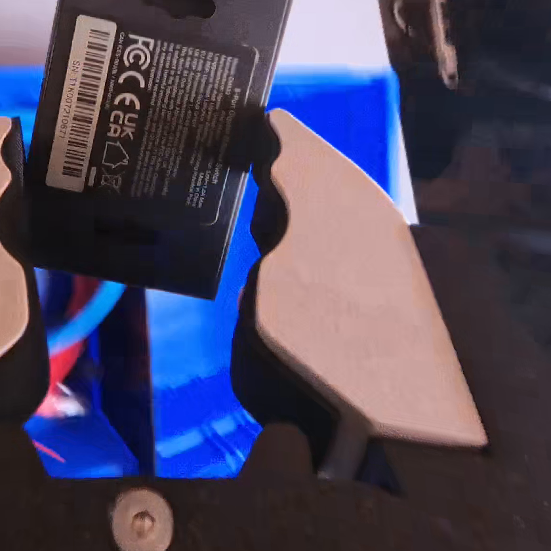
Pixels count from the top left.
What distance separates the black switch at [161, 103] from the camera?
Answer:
Roughly 0.112 m.
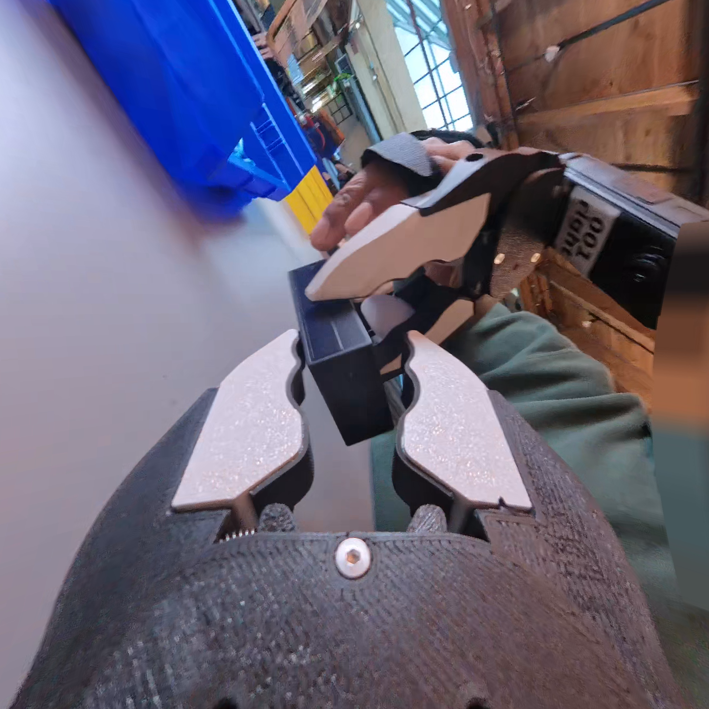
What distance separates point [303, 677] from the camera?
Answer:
Roughly 0.038 m.
